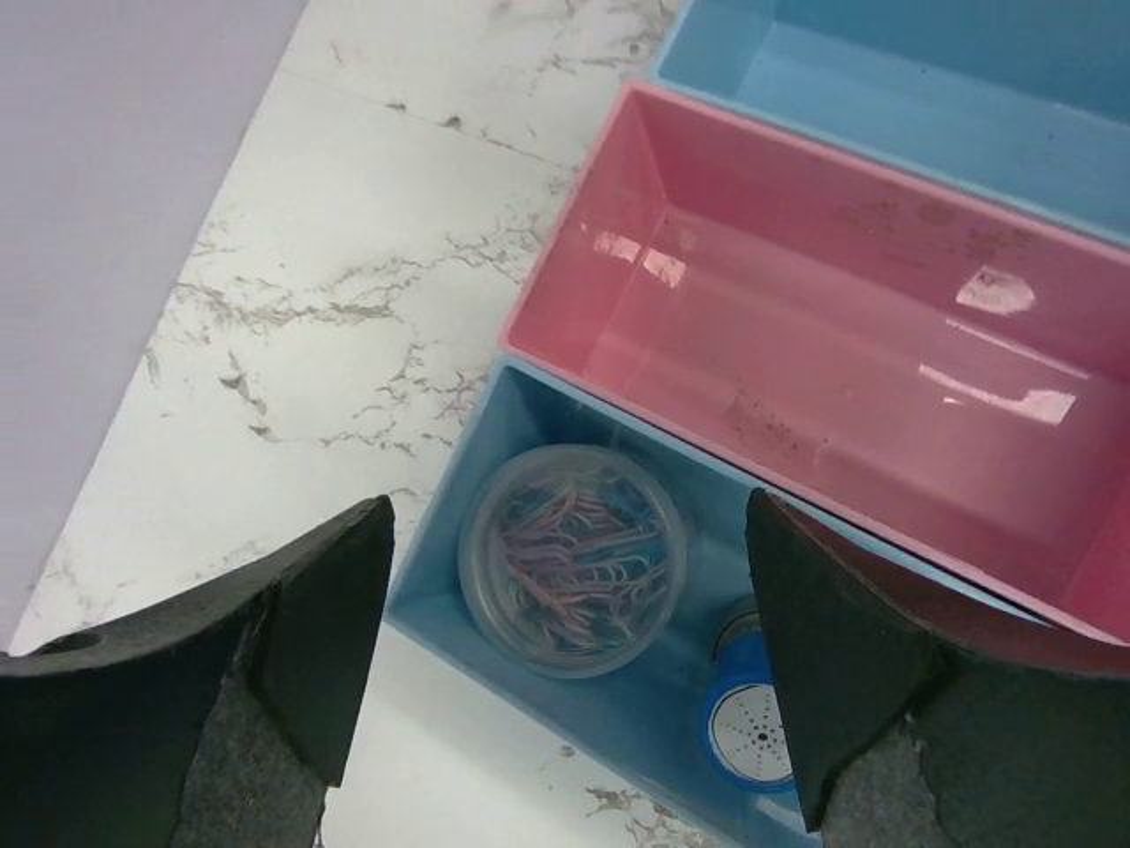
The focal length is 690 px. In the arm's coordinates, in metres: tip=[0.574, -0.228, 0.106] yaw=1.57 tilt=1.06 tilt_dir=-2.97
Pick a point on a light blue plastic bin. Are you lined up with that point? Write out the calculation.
Light blue plastic bin: at (998, 98)
Spot straight below the gripper: (612, 517)
Error right in the picture ≈ 0.115 m
Error up in the picture ≈ 0.127 m
Picture right, in the arm's axes = (cos(yaw), sin(yaw)) = (cos(1.57), sin(1.57)) = (0.001, 1.000)
Picture up, in the arm's axes = (-sin(yaw), cos(yaw)) = (-1.000, 0.001)
Move = error right · picture right + error up · picture up = 0.115 · (0.001, 1.000) + 0.127 · (-1.000, 0.001) = (-0.127, 0.115) m
Goal = tip + move = (0.574, -0.228) + (-0.127, 0.115) = (0.447, -0.113) m
Distance to move = √((-0.127)² + 0.115²) = 0.171 m
Lined up (within 0.02 m)? 0.171 ≥ 0.02, so no
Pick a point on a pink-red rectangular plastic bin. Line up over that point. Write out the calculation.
Pink-red rectangular plastic bin: at (901, 348)
Spot straight below the gripper: (612, 517)
Error right in the picture ≈ 0.081 m
Error up in the picture ≈ 0.050 m
Picture right, in the arm's axes = (cos(yaw), sin(yaw)) = (cos(1.57), sin(1.57)) = (0.001, 1.000)
Picture up, in the arm's axes = (-sin(yaw), cos(yaw)) = (-1.000, 0.001)
Move = error right · picture right + error up · picture up = 0.081 · (0.001, 1.000) + 0.050 · (-1.000, 0.001) = (-0.050, 0.081) m
Goal = tip + move = (0.574, -0.228) + (-0.050, 0.081) = (0.524, -0.147) m
Distance to move = √((-0.050)² + 0.081²) = 0.095 m
Lined up to begin with (within 0.02 m)? 0.095 ≥ 0.02, so no
